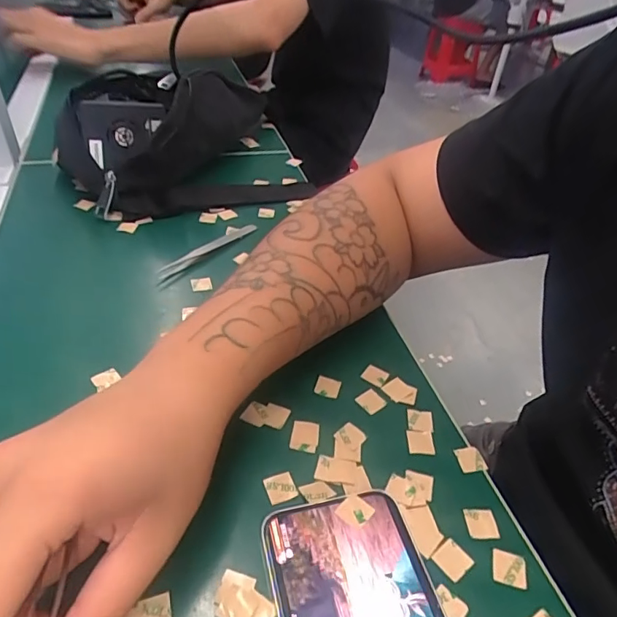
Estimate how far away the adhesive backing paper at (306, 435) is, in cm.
28.5
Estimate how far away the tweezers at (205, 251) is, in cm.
41.4
